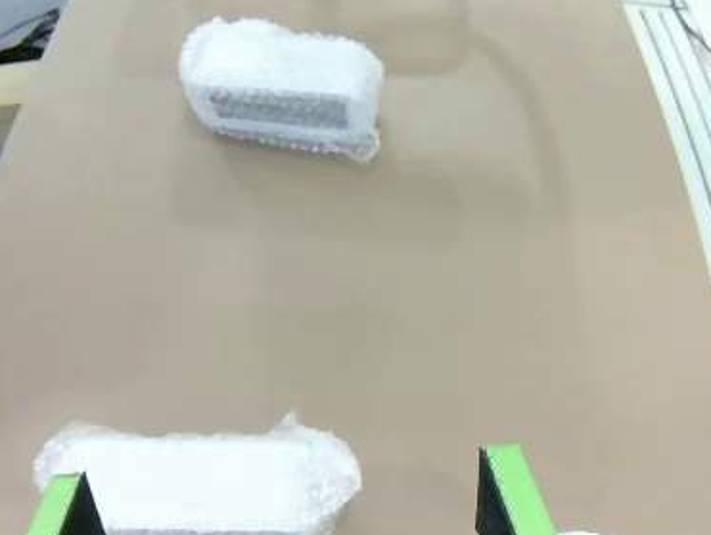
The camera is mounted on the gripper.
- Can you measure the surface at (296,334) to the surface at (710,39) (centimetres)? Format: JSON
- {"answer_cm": 72.4}
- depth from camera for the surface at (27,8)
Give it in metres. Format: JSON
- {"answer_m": 2.118}
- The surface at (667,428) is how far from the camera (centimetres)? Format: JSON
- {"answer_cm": 43.6}
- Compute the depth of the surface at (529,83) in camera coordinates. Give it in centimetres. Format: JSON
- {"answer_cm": 60.1}
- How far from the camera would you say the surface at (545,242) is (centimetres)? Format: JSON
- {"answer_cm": 51.3}
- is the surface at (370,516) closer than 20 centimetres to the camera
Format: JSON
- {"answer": false}
